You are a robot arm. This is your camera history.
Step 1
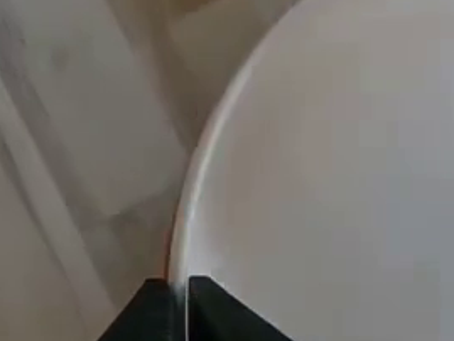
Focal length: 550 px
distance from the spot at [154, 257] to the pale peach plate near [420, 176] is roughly 0.08 m
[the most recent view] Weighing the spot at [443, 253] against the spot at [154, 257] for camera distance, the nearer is the spot at [443, 253].
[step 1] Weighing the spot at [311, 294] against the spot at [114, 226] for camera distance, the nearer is the spot at [311, 294].
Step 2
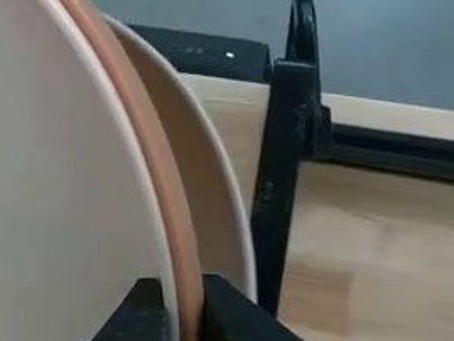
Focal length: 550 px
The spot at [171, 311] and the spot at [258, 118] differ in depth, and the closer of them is the spot at [171, 311].
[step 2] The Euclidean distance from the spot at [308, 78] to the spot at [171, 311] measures 0.25 m.
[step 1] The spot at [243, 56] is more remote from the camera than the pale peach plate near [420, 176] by 0.04 m.
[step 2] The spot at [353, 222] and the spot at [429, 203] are 0.04 m apart.
